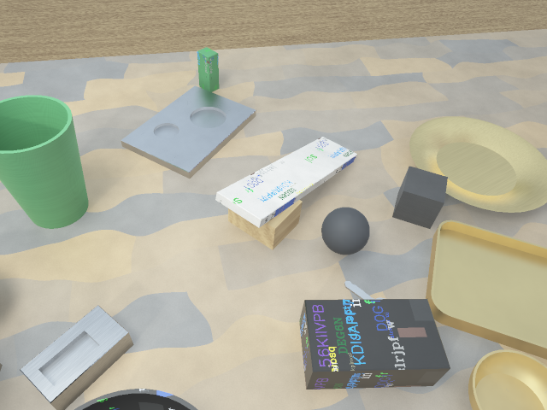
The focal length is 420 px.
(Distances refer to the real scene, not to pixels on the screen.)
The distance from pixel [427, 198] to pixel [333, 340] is 0.178 m.
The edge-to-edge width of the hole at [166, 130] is 0.029 m.
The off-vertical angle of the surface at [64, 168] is 6 degrees.
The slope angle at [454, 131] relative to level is 20 degrees.
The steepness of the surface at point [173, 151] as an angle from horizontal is 0 degrees.
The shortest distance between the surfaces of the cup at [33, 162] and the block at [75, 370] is 0.107 m.
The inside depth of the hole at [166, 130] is 0.004 m.
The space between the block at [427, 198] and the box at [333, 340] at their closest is 0.109 m.
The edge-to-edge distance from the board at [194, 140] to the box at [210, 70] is 0.007 m.
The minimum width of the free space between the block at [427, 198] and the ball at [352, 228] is 0.048 m.
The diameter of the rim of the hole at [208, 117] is 0.044 m.
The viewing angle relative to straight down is 42 degrees.
